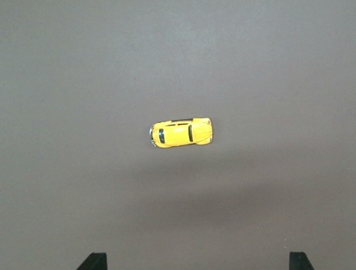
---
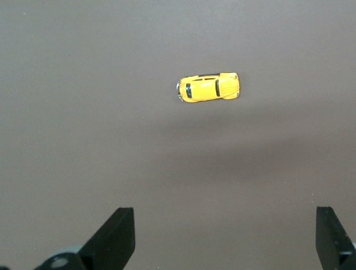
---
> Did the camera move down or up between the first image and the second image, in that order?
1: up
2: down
2
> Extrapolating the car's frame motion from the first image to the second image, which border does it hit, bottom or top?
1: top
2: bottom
1
